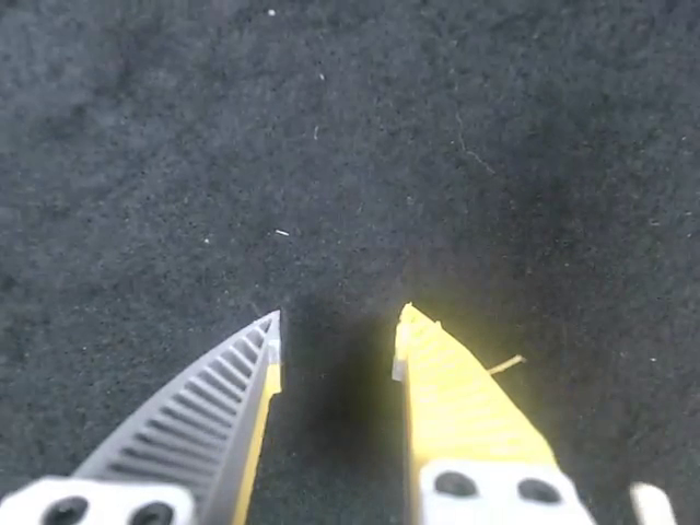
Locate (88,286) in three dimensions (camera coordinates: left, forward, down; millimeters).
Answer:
(63, 126, 8)

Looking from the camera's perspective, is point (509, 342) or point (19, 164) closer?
point (19, 164)

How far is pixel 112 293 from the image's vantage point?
12.8cm

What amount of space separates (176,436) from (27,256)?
6.9cm

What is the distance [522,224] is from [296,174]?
62mm

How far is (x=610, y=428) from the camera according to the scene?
0.516 feet

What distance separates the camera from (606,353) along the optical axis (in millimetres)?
150

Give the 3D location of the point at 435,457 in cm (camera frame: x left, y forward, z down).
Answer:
(-1.6, 7.9, 3.2)

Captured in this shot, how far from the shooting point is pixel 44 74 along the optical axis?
0.111 metres

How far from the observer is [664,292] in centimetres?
14.6

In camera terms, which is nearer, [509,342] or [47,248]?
[47,248]

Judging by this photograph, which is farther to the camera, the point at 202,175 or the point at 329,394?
the point at 329,394

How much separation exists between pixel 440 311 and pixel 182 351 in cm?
7.1

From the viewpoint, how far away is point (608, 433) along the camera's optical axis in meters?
0.158

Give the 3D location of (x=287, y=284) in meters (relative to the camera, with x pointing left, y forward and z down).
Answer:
(0.013, 0.132, 0.008)

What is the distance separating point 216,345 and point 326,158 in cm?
5.8

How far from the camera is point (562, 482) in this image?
0.243 ft

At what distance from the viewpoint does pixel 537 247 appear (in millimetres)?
137

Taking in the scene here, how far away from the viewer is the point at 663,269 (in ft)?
0.471

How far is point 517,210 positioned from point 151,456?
0.104 metres

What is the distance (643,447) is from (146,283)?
0.161m
